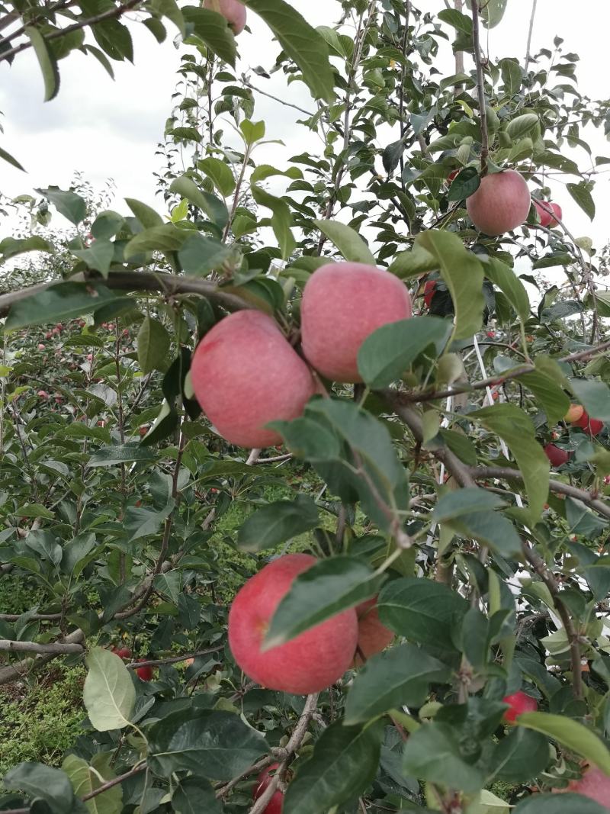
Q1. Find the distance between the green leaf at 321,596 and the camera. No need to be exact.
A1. 0.44 metres

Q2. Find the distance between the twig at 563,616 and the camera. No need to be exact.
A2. 0.61 metres

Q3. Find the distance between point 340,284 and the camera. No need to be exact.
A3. 0.57 metres

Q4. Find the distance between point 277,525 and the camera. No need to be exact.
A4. 0.58 metres

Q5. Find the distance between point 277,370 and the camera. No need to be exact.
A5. 0.56 metres

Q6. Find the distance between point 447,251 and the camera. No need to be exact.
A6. 0.58 metres

